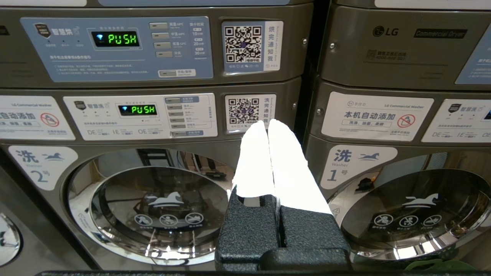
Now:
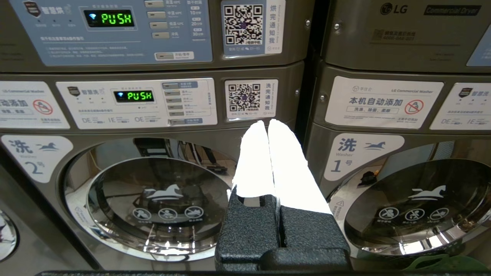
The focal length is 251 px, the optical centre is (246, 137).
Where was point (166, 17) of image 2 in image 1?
[169, 37]
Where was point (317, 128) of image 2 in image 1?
[313, 139]
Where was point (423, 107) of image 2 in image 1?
[415, 121]
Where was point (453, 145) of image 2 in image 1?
[445, 156]
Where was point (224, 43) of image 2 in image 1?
[224, 61]
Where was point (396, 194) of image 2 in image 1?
[392, 199]
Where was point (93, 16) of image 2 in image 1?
[100, 37]
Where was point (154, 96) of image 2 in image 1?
[157, 110]
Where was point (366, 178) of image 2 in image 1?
[363, 184]
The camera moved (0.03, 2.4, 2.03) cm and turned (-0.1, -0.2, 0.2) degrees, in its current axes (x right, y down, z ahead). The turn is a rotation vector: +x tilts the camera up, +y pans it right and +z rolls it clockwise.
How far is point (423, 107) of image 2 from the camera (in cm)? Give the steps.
Match in image 1: (415, 121)
Lens distortion: small
With the camera's turn undone = (415, 121) rotated by (0.1, 0.2, -0.2) degrees = (416, 120)
Disparity in y = 120 - 107 = 13 px
Pixels from centre = 120 - 137 = -17 px
Depth = (focal length * move down - pixels from centre * move ahead) / disparity = (251 * 2.4 - (-17) * 2.03) / 13 = (602.4 - (-34.51)) / 13 = 636.91 / 13 = 49.0 cm
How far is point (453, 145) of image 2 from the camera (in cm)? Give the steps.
Match in image 1: (445, 156)
Lens distortion: small
With the camera's turn undone = (445, 156) rotated by (0.1, 0.2, -0.2) degrees = (446, 155)
Disparity in y = 155 - 145 = 10 px
Pixels from centre = 155 - 137 = 18 px
Depth = (focal length * move down - pixels from centre * move ahead) / disparity = (251 * 2.4 - 18 * 2.03) / 10 = (602.4 - 36.54) / 10 = 565.86 / 10 = 56.6 cm
